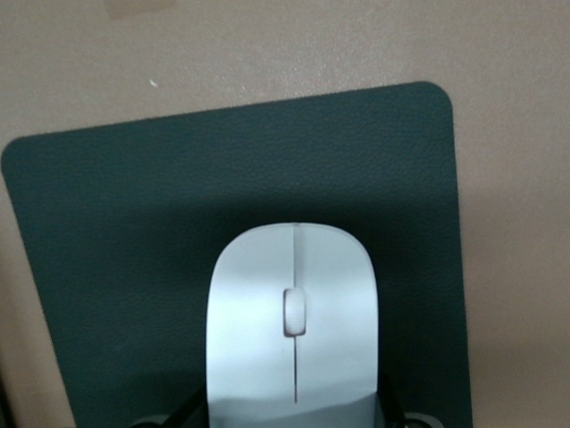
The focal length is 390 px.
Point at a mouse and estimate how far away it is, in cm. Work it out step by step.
Location: (293, 335)
Opposite edges: (206, 351), (377, 351)
Apparent span = 377 - 206 = 171 px
Real span ≈ 5.8 cm
Distance = focal length × real span / apparent span = 390 × 5.8 / 171 = 13.2 cm
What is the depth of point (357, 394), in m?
0.134
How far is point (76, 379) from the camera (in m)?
0.154
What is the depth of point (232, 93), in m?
0.138
